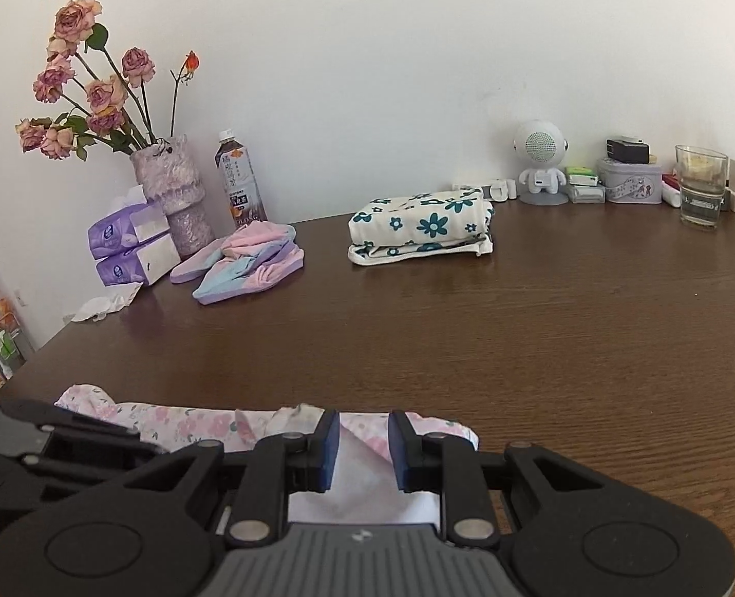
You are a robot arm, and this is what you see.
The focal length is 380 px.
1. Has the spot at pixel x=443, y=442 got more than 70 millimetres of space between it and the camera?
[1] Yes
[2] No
[1]
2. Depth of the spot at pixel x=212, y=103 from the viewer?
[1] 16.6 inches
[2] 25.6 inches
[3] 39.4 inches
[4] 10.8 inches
[2]
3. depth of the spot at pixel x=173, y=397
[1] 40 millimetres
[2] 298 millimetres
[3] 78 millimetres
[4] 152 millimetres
[2]
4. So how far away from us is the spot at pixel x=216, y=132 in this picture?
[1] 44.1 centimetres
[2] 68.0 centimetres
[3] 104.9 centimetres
[2]
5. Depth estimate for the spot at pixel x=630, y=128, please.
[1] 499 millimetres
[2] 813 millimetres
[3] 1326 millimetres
[1]
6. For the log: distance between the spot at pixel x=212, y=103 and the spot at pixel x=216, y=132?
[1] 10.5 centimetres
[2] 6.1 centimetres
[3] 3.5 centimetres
[2]
